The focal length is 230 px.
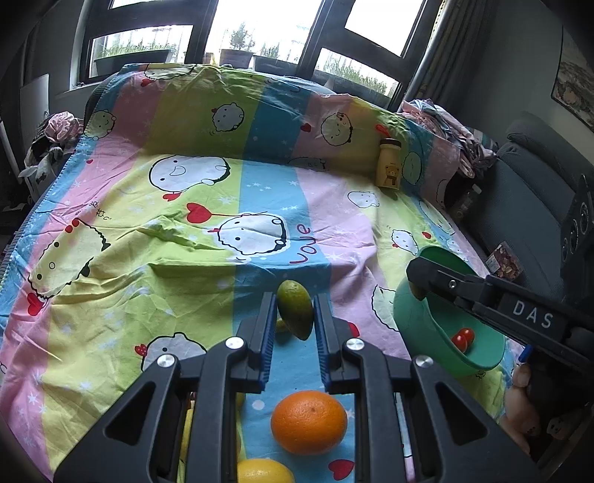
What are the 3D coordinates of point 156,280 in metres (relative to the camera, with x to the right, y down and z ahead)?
(-0.149, 0.040, 0.206)

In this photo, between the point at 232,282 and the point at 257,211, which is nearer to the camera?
the point at 232,282

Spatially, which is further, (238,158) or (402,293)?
(238,158)

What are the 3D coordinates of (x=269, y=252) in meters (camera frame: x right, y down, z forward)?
(-0.036, 0.012, 0.288)

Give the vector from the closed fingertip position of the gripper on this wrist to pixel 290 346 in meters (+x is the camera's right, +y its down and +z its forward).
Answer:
(-0.008, 0.075, 0.095)

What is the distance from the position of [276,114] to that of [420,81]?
0.995 m

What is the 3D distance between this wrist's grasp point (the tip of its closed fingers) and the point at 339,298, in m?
0.158

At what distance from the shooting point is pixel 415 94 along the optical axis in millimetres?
928

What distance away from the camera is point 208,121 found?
0.443m

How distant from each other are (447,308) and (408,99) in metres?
1.182

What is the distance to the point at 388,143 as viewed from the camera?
1.732 feet

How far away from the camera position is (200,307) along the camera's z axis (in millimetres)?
218

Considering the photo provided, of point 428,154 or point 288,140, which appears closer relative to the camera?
point 288,140

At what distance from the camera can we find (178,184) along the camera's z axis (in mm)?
355

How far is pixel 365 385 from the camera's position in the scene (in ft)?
0.182

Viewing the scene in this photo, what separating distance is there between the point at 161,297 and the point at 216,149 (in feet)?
1.273

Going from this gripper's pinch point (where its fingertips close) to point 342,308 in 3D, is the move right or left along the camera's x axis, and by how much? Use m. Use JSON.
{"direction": "right", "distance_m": 0.055}

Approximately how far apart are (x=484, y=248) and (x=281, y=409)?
2.697 feet

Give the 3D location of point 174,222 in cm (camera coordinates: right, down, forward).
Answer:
(-16.7, -2.8, 27.6)

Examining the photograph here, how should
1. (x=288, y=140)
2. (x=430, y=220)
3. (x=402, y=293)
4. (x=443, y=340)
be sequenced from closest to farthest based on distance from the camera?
(x=443, y=340)
(x=402, y=293)
(x=288, y=140)
(x=430, y=220)

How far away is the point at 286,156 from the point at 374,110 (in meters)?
0.297

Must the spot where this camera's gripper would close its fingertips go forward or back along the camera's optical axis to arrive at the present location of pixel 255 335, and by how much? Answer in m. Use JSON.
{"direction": "back", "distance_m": 0.048}

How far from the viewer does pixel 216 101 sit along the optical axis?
0.428 meters

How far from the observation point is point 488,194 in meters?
0.609

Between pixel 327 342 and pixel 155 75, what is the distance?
641mm

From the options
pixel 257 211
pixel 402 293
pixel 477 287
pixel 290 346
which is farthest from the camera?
pixel 257 211

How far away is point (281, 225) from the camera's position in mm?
338
